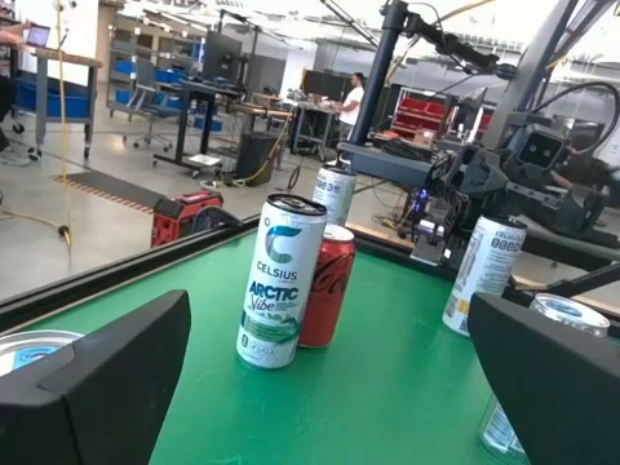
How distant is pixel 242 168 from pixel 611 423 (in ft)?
11.80

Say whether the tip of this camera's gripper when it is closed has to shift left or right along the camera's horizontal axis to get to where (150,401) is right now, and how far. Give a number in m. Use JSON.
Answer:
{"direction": "left", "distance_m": 0.038}

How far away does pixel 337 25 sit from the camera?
4.33 m

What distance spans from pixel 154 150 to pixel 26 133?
1.08 m

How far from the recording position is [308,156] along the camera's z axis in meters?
4.74

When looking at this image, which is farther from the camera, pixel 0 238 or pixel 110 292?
pixel 0 238

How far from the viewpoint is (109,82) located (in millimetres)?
4471

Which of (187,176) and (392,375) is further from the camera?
(187,176)

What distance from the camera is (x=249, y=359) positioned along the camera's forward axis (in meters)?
0.38

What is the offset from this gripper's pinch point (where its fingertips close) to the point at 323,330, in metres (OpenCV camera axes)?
(0.008, 0.079, 0.318)

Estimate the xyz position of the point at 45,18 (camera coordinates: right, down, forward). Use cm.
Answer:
(-208.2, -168.4, 319.2)

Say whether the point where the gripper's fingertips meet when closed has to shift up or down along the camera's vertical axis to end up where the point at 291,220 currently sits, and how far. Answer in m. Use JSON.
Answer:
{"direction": "up", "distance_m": 0.030}

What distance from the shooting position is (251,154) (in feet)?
11.64

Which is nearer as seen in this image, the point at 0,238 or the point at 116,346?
the point at 116,346

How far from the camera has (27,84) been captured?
3.36 metres

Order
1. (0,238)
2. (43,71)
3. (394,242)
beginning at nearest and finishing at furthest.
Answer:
(394,242) < (0,238) < (43,71)

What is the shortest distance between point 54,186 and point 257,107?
71.54 inches

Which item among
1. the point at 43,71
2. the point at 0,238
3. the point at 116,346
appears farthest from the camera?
the point at 43,71

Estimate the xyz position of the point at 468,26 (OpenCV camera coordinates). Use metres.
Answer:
(1.370, -1.790, 3.685)

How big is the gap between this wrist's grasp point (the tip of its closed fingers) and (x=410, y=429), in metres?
0.28

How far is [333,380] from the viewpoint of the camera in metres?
0.39

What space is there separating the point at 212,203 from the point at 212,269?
1740 mm

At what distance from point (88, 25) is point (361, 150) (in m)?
3.56

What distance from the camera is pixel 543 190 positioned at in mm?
544

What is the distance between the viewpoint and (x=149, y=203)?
2.83m

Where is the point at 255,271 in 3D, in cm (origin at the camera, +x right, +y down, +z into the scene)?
(-4.7, 3.4, 35.7)

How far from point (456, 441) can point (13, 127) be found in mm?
4293
